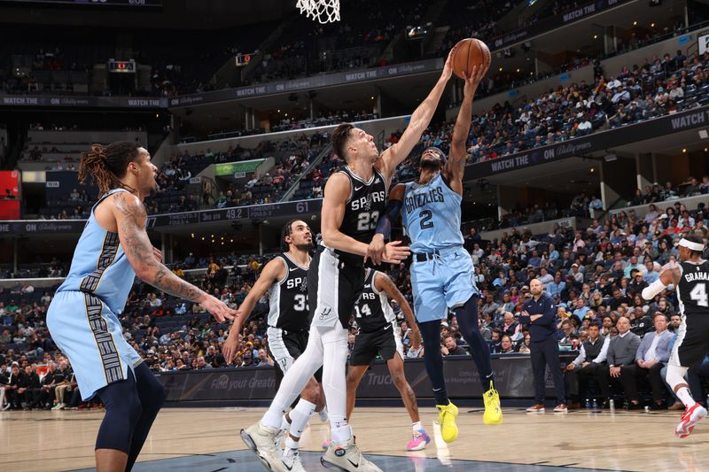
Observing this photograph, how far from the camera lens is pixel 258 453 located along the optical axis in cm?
560

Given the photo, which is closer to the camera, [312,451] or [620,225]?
[312,451]

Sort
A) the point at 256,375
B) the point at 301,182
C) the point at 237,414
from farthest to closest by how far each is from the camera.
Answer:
the point at 301,182 → the point at 256,375 → the point at 237,414

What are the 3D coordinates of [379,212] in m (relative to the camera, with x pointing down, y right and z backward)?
(-0.18, 0.19, -5.85)

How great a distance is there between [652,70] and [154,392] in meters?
26.3

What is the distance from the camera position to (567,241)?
23.7m

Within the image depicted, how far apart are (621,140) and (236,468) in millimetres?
21660

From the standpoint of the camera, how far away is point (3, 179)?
134 ft

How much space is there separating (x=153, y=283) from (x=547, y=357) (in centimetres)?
934

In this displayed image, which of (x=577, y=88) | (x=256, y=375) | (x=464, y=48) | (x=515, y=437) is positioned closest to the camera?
(x=464, y=48)

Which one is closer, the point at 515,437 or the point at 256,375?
the point at 515,437

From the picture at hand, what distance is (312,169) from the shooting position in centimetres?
3831

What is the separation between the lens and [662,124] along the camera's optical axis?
77.9 feet

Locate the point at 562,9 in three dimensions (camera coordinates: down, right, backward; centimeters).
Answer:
(-987, 905, -3391)

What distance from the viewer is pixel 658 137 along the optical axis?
25.3 metres

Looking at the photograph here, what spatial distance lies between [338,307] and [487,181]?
91.2ft

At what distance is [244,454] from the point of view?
24.1 ft

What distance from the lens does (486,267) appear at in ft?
80.4

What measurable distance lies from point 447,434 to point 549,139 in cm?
2244

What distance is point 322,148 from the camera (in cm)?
3978

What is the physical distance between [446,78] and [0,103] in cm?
4143

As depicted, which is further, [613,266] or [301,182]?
[301,182]

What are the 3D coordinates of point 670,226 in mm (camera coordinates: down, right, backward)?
(-249, 8079, -19922)
